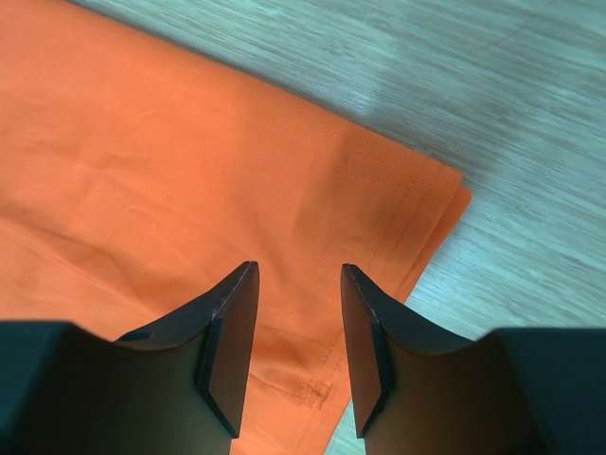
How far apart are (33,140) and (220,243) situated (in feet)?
0.434

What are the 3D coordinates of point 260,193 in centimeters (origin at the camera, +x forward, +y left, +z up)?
(18.7, 2.2, 1.7)

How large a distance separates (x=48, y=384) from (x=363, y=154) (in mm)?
148

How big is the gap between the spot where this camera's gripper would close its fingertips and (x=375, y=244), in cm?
4.6

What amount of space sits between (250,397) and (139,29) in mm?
216

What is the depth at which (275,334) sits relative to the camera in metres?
0.212

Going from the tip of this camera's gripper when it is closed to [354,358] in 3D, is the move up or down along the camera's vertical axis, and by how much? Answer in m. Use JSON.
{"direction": "down", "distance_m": 0.021}

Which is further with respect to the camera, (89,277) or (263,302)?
(89,277)

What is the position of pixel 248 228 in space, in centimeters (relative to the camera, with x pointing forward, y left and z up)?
(19.5, 2.9, -0.1)

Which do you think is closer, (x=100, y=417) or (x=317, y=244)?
(x=100, y=417)

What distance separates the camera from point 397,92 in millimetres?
153

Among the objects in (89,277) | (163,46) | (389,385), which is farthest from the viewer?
(89,277)

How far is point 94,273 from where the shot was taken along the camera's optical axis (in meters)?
0.241

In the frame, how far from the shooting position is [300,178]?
17.8 centimetres

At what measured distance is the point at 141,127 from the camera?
0.195 meters

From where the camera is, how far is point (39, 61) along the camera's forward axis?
20.1 centimetres

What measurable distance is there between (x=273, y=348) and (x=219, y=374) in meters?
0.139

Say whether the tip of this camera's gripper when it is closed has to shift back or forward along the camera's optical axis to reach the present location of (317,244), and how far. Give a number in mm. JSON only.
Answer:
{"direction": "forward", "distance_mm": 37}

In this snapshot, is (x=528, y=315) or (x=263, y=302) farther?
(x=263, y=302)

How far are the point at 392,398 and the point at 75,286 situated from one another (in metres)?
0.254

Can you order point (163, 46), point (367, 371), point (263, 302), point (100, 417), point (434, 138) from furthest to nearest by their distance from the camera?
point (263, 302) > point (163, 46) > point (434, 138) > point (367, 371) > point (100, 417)

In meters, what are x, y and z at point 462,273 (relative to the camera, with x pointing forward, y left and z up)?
(0.169, -0.072, -0.021)

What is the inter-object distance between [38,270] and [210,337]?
245 millimetres

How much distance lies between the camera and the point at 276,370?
221mm

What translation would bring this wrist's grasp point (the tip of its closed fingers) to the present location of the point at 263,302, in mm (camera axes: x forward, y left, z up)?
(58, 20, -24)

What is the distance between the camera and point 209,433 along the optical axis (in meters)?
0.080

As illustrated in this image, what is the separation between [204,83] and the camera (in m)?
0.177
